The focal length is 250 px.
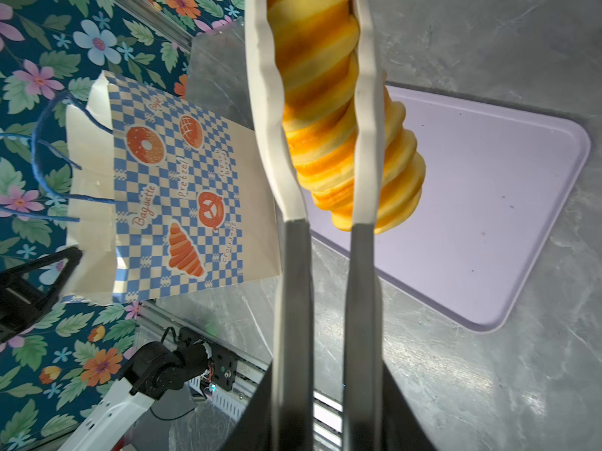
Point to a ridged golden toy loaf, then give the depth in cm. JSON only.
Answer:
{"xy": [318, 97], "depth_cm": 10.2}

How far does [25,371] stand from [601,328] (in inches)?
40.60

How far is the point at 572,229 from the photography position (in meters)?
0.267

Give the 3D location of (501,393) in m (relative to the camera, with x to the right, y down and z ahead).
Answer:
(0.252, 0.199, 0.300)

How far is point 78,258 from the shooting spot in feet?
1.269

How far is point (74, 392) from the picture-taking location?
71.0cm

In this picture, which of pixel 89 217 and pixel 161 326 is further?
pixel 161 326

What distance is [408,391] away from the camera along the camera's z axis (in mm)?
364

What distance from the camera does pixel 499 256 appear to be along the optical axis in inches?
11.97

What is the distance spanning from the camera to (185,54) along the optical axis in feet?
2.663

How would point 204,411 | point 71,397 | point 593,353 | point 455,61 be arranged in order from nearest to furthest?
point 593,353
point 455,61
point 204,411
point 71,397

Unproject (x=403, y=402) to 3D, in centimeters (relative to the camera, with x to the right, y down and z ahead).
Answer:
(2.7, 4.3, 6.5)

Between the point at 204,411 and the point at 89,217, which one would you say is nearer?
the point at 89,217

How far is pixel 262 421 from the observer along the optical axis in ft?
0.210

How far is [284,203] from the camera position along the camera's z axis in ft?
0.263

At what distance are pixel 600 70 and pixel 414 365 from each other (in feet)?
1.382

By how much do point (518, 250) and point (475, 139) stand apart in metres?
0.148
